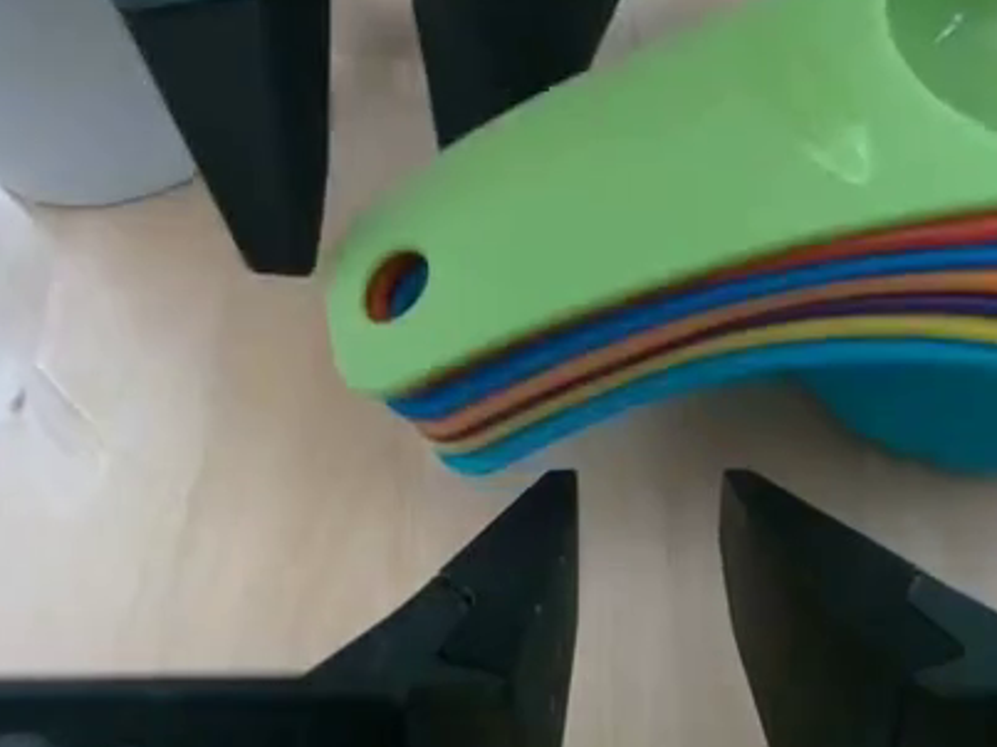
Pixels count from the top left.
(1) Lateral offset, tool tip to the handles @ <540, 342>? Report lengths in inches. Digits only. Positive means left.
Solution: +0.6
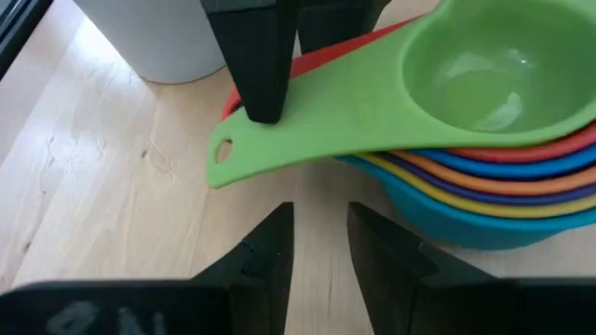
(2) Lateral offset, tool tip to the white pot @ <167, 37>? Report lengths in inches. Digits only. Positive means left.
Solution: +3.3
